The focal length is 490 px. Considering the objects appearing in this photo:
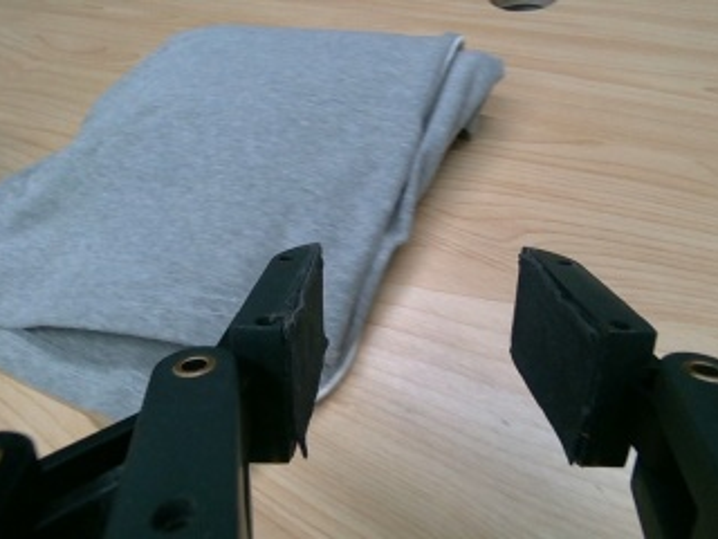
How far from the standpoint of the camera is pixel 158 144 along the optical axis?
0.802ft

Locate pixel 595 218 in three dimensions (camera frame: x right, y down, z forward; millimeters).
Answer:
(104, -22, 210)

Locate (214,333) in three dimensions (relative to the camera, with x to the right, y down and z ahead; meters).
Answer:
(-0.052, 0.023, 0.180)

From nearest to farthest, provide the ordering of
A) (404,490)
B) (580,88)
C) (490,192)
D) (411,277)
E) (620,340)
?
(620,340) → (404,490) → (411,277) → (490,192) → (580,88)

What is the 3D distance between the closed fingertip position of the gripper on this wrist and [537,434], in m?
0.08

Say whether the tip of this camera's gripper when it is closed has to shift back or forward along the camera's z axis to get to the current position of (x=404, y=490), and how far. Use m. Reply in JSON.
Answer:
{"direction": "forward", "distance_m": 0.043}

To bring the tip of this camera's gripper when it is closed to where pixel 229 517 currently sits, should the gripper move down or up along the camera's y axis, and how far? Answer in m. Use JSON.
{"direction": "down", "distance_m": 0.017}

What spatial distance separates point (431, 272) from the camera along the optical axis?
0.21 metres

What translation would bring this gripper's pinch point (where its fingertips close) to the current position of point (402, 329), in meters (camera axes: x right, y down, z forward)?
(0.004, 0.017, 0.080)

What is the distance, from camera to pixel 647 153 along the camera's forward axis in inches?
8.99

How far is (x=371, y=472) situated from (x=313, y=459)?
0.02 m

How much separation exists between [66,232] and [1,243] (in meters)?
0.04

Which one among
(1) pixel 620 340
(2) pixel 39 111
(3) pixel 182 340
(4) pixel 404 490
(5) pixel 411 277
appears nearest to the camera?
(1) pixel 620 340

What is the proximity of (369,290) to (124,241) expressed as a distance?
0.11m

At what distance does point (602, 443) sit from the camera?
74 mm

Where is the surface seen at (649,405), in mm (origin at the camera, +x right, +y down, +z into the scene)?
(42, 20, 69)

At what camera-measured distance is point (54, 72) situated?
1.291 feet

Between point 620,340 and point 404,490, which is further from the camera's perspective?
point 404,490

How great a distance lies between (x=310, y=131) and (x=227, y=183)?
0.144 ft

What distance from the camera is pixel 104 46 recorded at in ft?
1.35

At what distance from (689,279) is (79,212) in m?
0.28

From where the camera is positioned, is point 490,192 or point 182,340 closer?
point 182,340

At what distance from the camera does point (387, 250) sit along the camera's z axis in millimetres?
197

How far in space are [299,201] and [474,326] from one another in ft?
0.29

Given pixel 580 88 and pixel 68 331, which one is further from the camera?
pixel 580 88

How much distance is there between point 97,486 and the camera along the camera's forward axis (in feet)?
0.21

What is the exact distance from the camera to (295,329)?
0.249 ft
